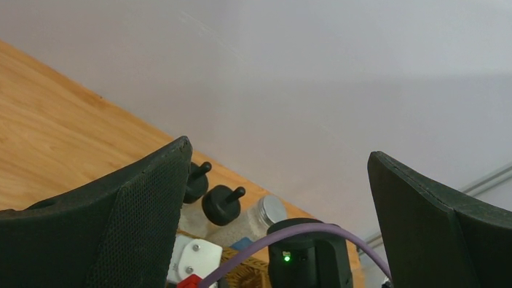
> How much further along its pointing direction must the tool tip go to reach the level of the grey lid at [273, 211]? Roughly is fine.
13 cm
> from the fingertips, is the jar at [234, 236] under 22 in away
Yes
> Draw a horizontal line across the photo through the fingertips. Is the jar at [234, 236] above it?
No
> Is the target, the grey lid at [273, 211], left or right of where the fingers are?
Left
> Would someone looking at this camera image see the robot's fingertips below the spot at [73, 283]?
No
